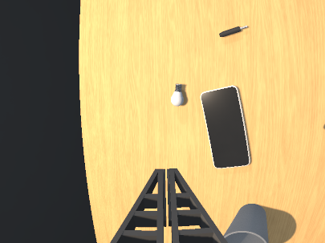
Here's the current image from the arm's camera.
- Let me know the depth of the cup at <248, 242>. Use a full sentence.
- The distance between the camera and the cup at <248, 242> comes out to 350 mm.
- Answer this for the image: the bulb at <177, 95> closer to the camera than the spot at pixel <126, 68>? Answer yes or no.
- Yes
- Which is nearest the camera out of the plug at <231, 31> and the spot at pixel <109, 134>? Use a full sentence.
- Measured from the camera, the closer of the plug at <231, 31> and the spot at pixel <109, 134> is the plug at <231, 31>.
